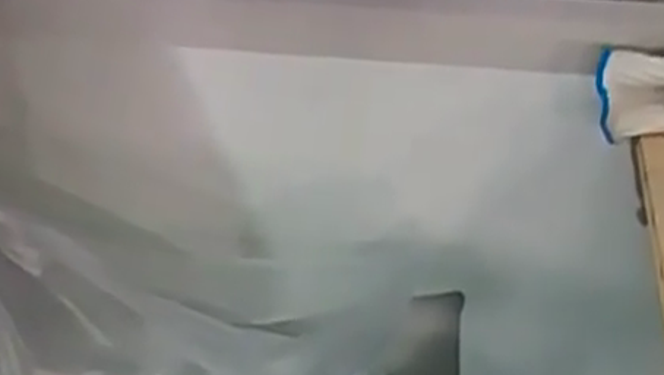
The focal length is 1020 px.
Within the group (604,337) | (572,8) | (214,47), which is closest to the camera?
(572,8)

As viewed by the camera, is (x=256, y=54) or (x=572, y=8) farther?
(x=256, y=54)

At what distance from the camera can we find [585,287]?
83.0 cm

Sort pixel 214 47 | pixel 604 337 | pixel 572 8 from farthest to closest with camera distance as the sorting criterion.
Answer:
pixel 604 337 → pixel 214 47 → pixel 572 8

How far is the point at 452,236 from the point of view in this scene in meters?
0.839

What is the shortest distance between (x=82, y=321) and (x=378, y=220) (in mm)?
245

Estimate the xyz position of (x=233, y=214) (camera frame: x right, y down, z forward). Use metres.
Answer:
(-0.081, 0.022, 0.850)

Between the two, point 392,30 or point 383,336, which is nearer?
point 392,30

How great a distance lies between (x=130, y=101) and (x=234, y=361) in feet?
0.693

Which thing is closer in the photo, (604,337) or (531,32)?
(531,32)

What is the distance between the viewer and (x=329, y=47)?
751 mm

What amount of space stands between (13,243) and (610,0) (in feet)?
1.441

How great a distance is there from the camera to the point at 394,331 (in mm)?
898

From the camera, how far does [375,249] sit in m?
0.849

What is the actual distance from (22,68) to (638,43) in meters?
0.454

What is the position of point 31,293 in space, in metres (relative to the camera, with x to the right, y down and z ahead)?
(-0.217, 0.077, 0.748)

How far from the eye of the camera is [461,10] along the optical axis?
70.0cm

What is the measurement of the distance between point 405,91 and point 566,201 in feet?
0.517

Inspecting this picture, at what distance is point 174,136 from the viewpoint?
0.802 metres

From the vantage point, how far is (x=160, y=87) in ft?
2.538

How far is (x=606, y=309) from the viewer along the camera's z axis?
2.759ft

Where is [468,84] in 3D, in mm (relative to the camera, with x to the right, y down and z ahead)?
(103, -77, 764)

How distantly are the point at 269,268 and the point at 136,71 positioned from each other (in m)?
0.185
